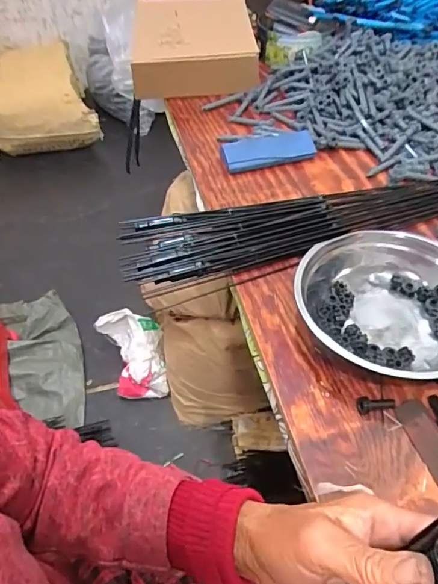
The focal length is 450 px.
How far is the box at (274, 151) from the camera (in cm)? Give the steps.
Opposite edges: (222, 159), (313, 141)
Actual span ≈ 16.4 cm
Apparent span = sqrt((313 - 222)^2 + (159 - 141)^2) = 93 px
Depth = focal length * actual span / apparent span = 450 * 16.4 / 93 = 79.4 cm
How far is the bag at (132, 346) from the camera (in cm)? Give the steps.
Opposite edges: (122, 309), (152, 398)
Actual span ≈ 28.0 cm
Apparent span = sqrt((152 - 122)^2 + (398 - 309)^2) = 94 px
Depth = focal length * actual span / apparent span = 450 * 28.0 / 94 = 134.0 cm
